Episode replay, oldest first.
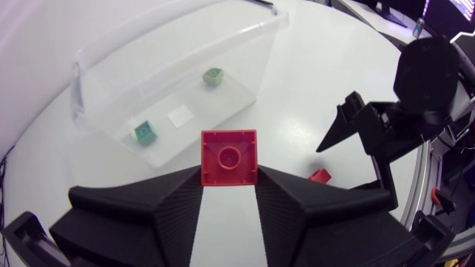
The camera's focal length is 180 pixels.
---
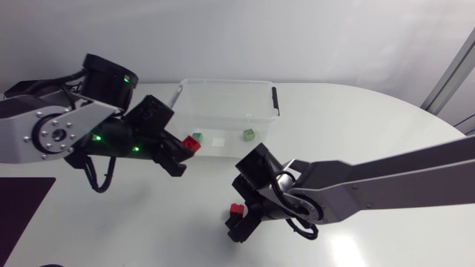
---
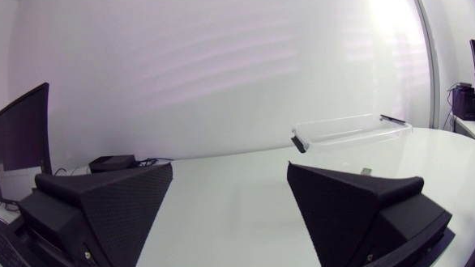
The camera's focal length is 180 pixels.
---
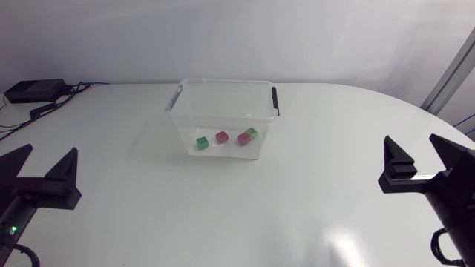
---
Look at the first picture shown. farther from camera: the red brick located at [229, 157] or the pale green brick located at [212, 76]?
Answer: pale green brick
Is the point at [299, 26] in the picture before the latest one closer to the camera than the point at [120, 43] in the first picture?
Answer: no
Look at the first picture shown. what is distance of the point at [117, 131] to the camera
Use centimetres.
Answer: 15.2
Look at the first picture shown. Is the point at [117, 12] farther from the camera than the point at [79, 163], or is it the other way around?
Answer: point at [117, 12]
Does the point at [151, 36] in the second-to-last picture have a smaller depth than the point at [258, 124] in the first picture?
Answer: no
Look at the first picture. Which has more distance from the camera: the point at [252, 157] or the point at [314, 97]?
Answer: point at [314, 97]
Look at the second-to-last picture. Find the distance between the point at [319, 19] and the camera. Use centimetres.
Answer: 68.6
